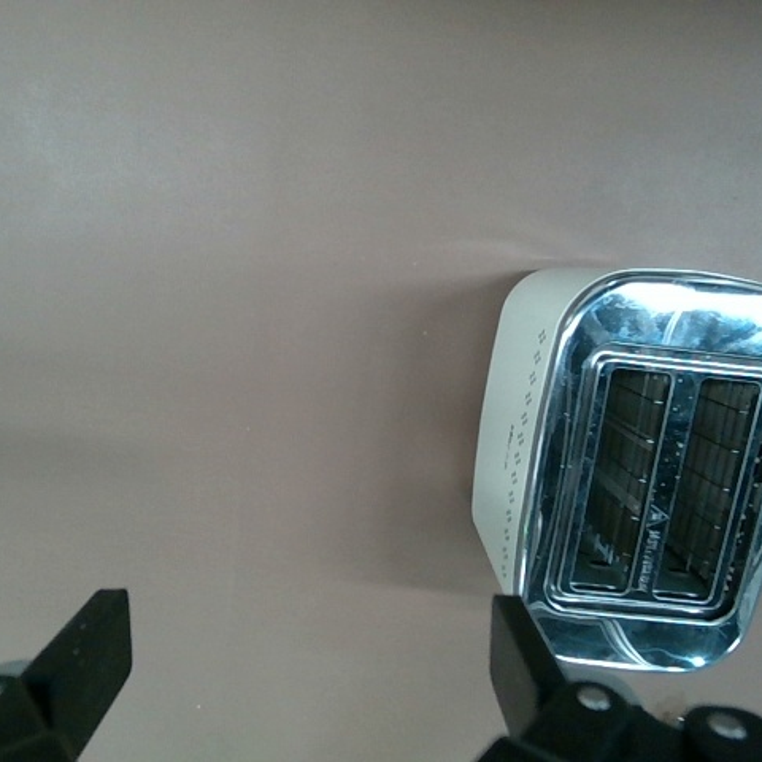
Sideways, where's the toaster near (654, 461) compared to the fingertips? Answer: 7.4 inches to the right
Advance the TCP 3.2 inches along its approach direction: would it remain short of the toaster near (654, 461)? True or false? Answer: true
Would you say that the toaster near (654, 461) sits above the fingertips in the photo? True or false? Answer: true
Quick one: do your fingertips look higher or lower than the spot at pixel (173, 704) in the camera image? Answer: higher
